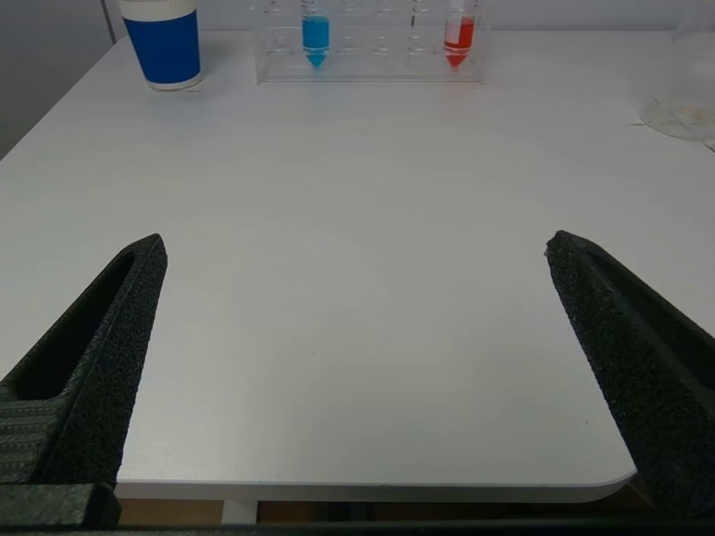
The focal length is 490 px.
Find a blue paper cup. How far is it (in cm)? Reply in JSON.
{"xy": [177, 49], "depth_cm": 48.7}
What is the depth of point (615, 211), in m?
0.35
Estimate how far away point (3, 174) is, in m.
0.39
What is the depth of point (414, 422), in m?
0.23
